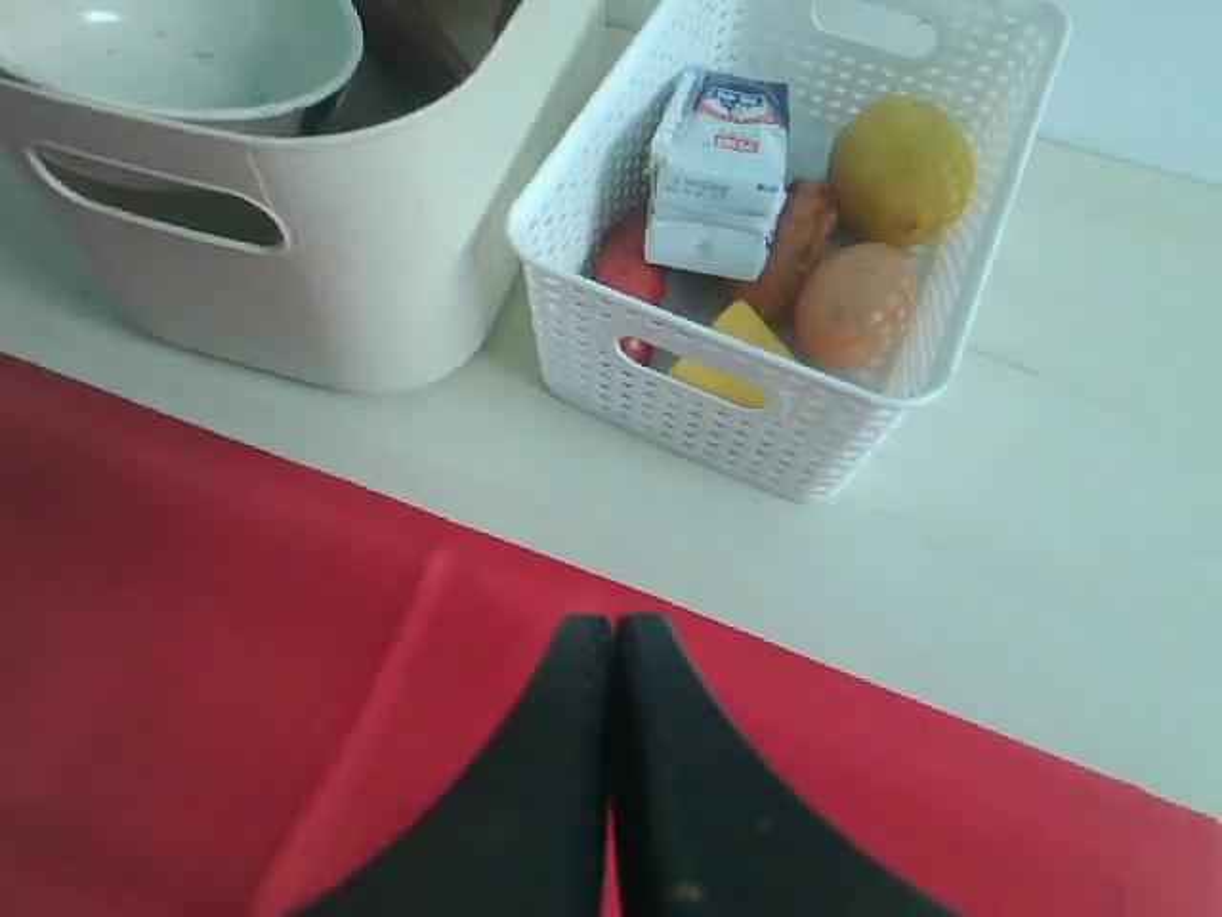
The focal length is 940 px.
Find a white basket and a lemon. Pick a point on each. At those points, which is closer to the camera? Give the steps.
White basket: at (799, 447), depth ≈ 31.9 cm
Lemon: at (902, 170), depth ≈ 37.6 cm
Depths: 31.9 < 37.6
Closer to the camera: white basket
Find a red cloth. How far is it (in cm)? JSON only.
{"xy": [260, 654], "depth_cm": 30.7}
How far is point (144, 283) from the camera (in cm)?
32.8
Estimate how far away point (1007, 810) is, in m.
0.292
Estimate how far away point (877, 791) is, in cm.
29.2
